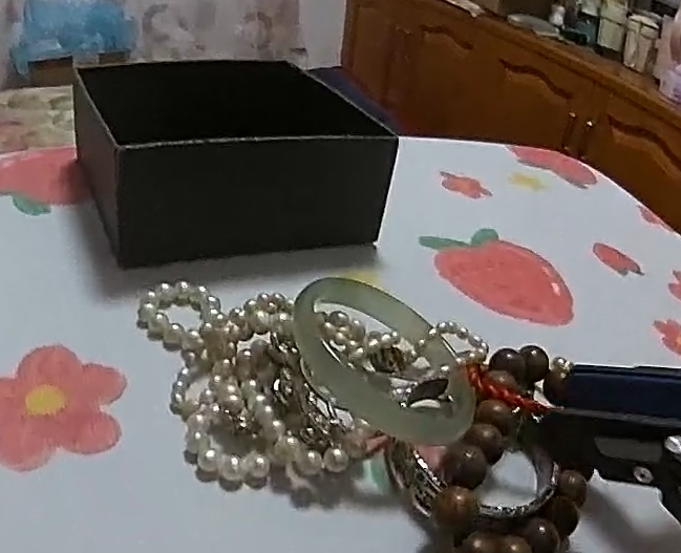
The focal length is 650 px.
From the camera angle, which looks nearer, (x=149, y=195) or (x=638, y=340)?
(x=149, y=195)

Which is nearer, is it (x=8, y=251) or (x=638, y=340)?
(x=8, y=251)

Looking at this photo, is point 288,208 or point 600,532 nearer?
point 600,532

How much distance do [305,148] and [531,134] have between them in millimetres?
1506

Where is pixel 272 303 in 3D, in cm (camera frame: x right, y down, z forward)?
(-2.3, 0.9, 21.7)

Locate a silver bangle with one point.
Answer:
(515, 494)

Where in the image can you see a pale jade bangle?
(379, 358)

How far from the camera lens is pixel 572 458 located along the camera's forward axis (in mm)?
190

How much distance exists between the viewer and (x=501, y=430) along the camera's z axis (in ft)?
0.65

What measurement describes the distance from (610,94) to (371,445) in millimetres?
1455

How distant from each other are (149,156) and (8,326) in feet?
0.28

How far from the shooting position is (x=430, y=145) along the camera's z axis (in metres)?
0.47

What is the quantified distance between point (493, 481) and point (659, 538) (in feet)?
0.23

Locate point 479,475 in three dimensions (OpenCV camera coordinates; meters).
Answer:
(0.042, 0.055, 0.179)

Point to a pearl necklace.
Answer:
(232, 389)

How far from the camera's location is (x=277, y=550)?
0.545ft

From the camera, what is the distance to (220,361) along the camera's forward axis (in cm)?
20.8

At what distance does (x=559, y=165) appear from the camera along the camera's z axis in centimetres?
50.5

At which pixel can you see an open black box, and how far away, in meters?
[232,158], 0.257 meters

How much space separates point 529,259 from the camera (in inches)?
13.65

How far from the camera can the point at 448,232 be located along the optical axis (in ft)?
1.15

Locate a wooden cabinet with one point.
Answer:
(568, 117)
